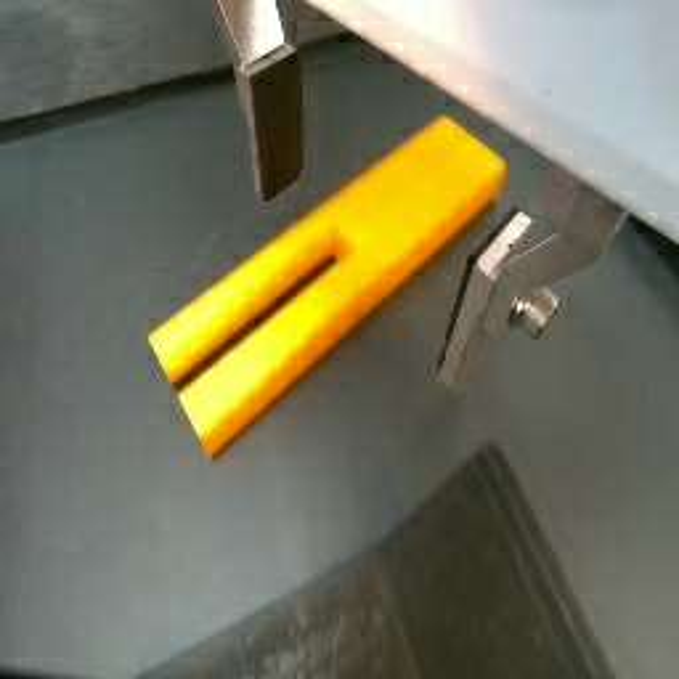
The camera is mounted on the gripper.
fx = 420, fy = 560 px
depth from camera for the point at x=88, y=184
(in cm) Round it. Digits only. 20
Which one is farther, camera-wise: the point at x=184, y=417 or the point at x=526, y=91? point at x=184, y=417
Report the depth value at the point at x=110, y=518. (in cm) Round it. Digits only. 13
